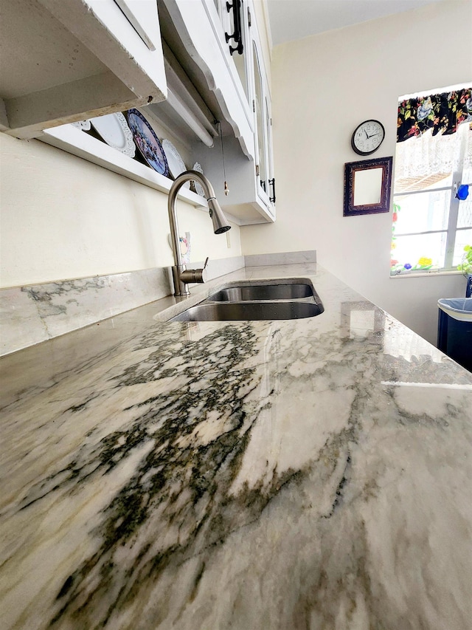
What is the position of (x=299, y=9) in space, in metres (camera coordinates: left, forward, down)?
(-0.45, 1.89, -2.19)

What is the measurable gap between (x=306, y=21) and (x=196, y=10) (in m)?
2.27

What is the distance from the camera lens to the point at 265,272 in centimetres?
174

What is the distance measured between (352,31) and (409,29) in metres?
0.42

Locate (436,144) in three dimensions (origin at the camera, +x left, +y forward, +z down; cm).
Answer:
(-170, 223, -144)

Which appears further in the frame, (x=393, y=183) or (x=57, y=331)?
(x=393, y=183)

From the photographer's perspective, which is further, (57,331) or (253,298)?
(253,298)

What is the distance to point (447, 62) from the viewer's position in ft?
6.64

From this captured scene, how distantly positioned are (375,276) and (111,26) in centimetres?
250

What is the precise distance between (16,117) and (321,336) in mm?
624

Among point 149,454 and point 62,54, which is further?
point 62,54

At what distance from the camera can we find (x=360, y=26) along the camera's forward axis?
6.79 feet

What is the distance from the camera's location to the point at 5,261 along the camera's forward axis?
455mm

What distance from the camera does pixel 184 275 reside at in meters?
0.93

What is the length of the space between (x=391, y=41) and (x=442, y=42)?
14.5 inches

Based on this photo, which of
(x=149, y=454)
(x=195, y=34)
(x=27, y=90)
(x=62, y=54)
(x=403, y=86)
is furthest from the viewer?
(x=403, y=86)

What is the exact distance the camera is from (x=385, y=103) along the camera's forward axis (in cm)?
210

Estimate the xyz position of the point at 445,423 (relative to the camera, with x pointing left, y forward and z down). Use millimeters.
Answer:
(-164, 207, 85)

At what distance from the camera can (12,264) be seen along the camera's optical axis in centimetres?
46

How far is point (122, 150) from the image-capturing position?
736 mm

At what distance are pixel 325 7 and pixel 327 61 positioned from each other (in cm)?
30

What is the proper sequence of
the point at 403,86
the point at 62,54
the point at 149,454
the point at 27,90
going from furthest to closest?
the point at 403,86 > the point at 27,90 > the point at 62,54 > the point at 149,454

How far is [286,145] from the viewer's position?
227 cm
